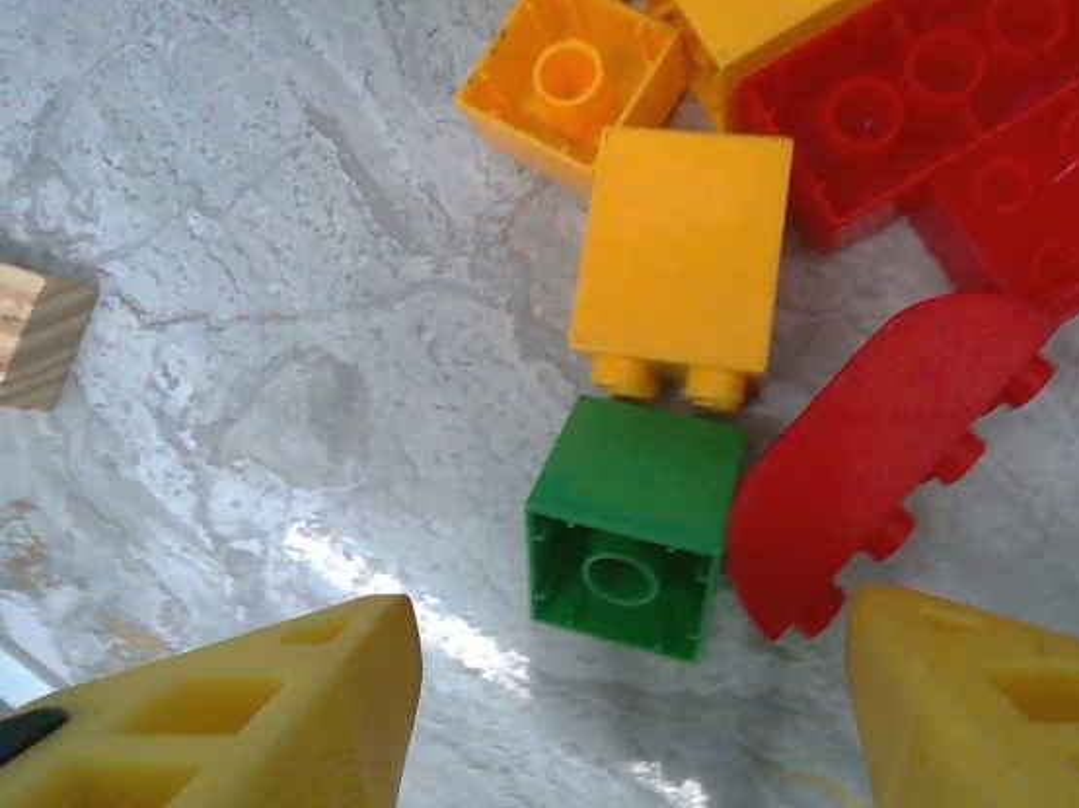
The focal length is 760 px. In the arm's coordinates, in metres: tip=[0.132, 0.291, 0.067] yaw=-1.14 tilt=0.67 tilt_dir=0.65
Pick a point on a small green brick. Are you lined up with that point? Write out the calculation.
Small green brick: pixel (633, 526)
Going straight down, the gripper lands at: (673, 594)
Offset right in the picture ≈ -0.003 m
Offset up in the picture ≈ 0.012 m
Picture right, in the arm's axes = (cos(yaw), sin(yaw)) = (cos(-1.14), sin(-1.14)) = (0.418, -0.909)
Picture up, in the arm's axes = (-sin(yaw), cos(yaw)) = (0.909, 0.418)
Move = offset right × picture right + offset up × picture up = -0.003 × (0.418, -0.909) + 0.012 × (0.909, 0.418) = (0.010, 0.008) m
Goal = tip + move = (0.132, 0.291) + (0.010, 0.008) = (0.142, 0.299) m
Distance to move = √(0.010² + 0.008²) = 0.013 m
Lined up (within 0.02 m)? 0.013 < 0.02, so yes
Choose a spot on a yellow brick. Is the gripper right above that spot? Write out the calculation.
Yellow brick: pixel (682, 263)
Going straight down, the gripper lands at: (673, 594)
Offset right in the picture ≈ 0.006 m
Offset up in the picture ≈ 0.052 m
Picture right, in the arm's axes = (cos(yaw), sin(yaw)) = (cos(-1.14), sin(-1.14)) = (0.418, -0.909)
Picture up, in the arm's axes = (-sin(yaw), cos(yaw)) = (0.909, 0.418)
Move = offset right × picture right + offset up × picture up = 0.006 × (0.418, -0.909) + 0.052 × (0.909, 0.418) = (0.050, 0.016) m
Goal = tip + move = (0.132, 0.291) + (0.050, 0.016) = (0.182, 0.307) m
Distance to move = √(0.050² + 0.016²) = 0.052 m
Lined up (within 0.02 m)? 0.052 ≥ 0.02, so no
